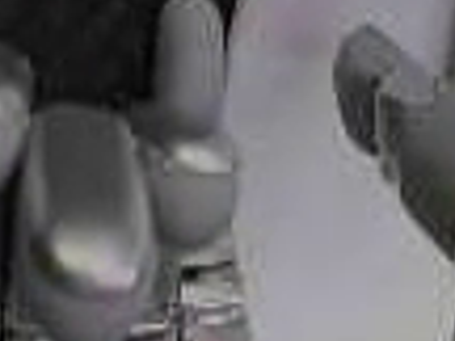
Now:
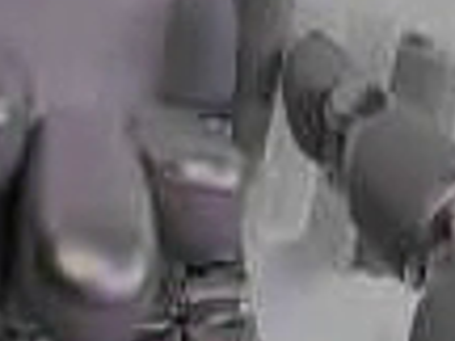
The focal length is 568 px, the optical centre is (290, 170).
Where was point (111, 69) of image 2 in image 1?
[415, 57]
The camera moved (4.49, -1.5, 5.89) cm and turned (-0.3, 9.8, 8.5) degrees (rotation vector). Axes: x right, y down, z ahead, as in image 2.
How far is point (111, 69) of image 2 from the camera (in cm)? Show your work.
In image 1: (415, 57)
Lens distortion: too large to triangulate
Estimated depth ~ 12.4 cm
